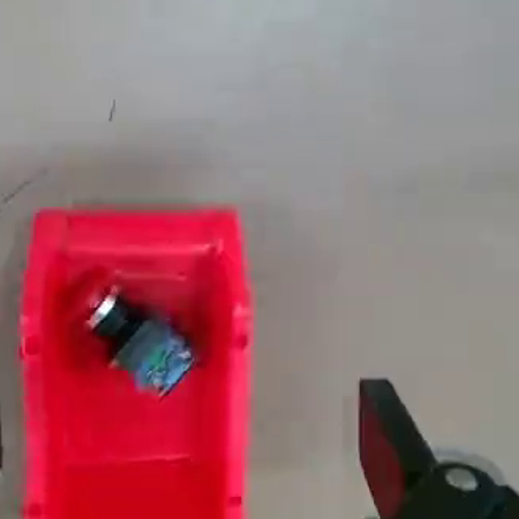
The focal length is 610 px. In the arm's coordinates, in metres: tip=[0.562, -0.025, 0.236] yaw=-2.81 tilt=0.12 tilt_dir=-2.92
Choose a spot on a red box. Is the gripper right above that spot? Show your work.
Red box: pixel (130, 467)
Spot straight below the gripper: (164, 223)
Offset right in the image ≈ -0.025 m
Offset up in the image ≈ -0.151 m
Image right, in the arm's axes = (cos(yaw), sin(yaw)) = (cos(-2.81), sin(-2.81)) = (-0.946, -0.326)
Image up, in the arm's axes = (-sin(yaw), cos(yaw)) = (0.326, -0.946)
Move = offset right * image right + offset up * image up = -0.025 * (-0.946, -0.326) + (-0.151) * (0.326, -0.946) = (-0.026, 0.151) m
Target = tip + move = (0.562, -0.025) + (-0.026, 0.151) = (0.536, 0.126) m
Length of the move = sqrt((-0.026)^2 + 0.151^2) = 0.153 m
Lined up (within 0.02 m)? 0.153 >= 0.02, so no
